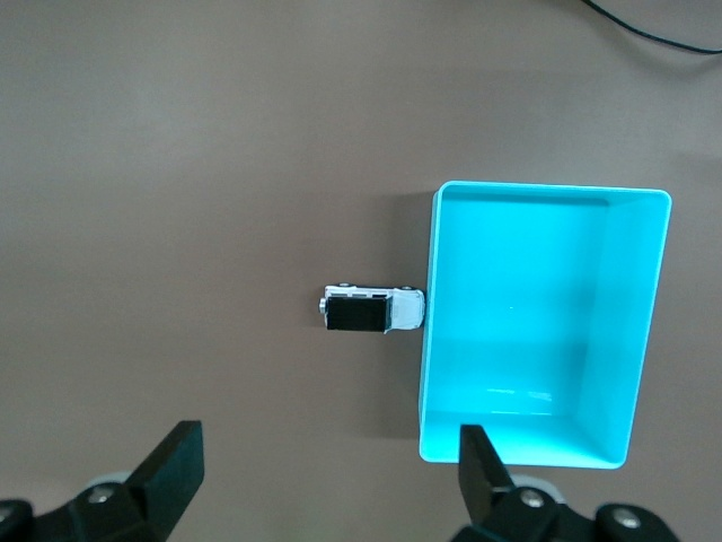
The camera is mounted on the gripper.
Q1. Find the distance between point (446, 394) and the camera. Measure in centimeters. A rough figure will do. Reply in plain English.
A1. Point (446, 394) appears at a camera distance of 60 centimetres.

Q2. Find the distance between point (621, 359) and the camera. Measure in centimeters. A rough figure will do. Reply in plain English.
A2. Point (621, 359) appears at a camera distance of 51 centimetres.

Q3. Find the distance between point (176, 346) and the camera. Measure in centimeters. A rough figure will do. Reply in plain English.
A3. Point (176, 346) appears at a camera distance of 59 centimetres.

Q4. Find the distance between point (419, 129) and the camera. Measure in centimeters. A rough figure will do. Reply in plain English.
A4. Point (419, 129) appears at a camera distance of 53 centimetres.

